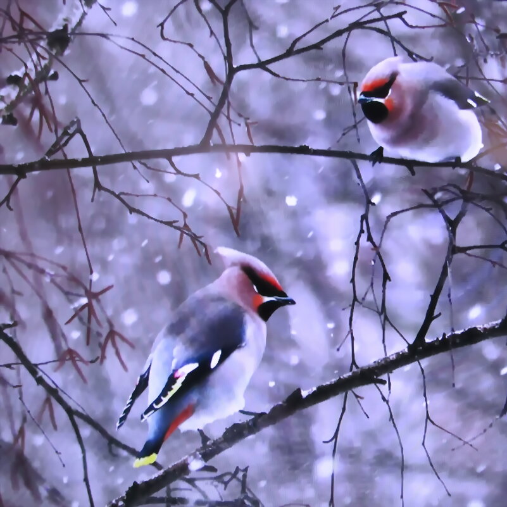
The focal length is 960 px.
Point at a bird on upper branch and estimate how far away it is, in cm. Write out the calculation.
Pixel: (419, 112)
Opposite edges: (361, 82), (482, 145)
Size in pixels = √((482 − 361)² + (145 − 82)²) = 136 px
True size ≈ 10.0 cm
Distance from the camera = focal length × true size ÷ size in pixels = 960 × 10.0 ÷ 136 = 70.6 cm
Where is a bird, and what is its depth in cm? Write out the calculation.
Pixel: (208, 352)
Opposite edges: (135, 466), (262, 262)
Size in pixels = √((262 − 135)² + (466 − 262)²) = 240 px
True size ≈ 17.5 cm
Distance from the camera = focal length × true size ÷ size in pixels = 960 × 17.5 ÷ 240 = 70.0 cm
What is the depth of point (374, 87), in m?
0.718
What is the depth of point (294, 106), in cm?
81.0
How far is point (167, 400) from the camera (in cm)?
67.8
